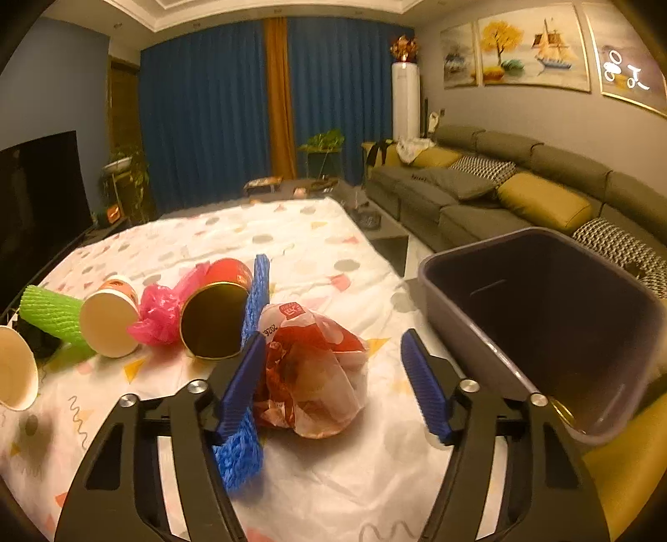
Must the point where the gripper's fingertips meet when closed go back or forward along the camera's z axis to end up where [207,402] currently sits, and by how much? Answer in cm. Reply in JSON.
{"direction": "back", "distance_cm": 6.2}

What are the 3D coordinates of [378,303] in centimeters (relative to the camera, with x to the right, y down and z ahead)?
(4.6, 3.1, 25.0)

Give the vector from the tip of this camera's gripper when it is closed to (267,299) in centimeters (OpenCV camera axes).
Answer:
(-4.5, -1.8, 4.3)

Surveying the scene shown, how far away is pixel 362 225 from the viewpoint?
1032 millimetres

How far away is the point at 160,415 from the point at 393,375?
0.522 feet

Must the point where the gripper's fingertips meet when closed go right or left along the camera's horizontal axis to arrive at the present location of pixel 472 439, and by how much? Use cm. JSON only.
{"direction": "right", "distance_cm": 3.6}

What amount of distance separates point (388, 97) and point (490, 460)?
362.0 cm

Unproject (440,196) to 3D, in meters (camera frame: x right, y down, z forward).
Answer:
(0.693, -0.480, 1.496)

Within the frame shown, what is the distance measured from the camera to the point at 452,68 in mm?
1921

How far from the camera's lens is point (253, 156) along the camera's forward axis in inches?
110.95

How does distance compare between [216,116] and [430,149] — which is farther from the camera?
[216,116]

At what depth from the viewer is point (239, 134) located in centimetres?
263.6

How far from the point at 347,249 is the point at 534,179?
159.7 cm

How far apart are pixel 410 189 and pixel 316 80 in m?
2.030

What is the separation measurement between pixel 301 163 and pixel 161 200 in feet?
6.289

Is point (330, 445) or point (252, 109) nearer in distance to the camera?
point (330, 445)

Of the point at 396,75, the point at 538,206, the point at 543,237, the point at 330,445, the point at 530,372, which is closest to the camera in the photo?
the point at 330,445

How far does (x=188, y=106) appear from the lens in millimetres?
2278

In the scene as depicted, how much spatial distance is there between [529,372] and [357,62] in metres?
3.504

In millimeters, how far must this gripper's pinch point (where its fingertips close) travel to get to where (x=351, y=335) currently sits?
17

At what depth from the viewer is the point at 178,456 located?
42 mm

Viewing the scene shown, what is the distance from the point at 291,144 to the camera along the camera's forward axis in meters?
2.851

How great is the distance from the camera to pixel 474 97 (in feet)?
5.976

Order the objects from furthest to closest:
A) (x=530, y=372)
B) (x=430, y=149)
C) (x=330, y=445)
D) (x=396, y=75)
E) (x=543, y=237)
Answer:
(x=396, y=75) > (x=430, y=149) > (x=530, y=372) > (x=543, y=237) > (x=330, y=445)

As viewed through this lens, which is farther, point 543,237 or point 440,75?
point 440,75

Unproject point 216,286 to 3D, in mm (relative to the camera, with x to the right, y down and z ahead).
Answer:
(-81, 10, 169)

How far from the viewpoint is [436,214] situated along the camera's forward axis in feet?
4.655
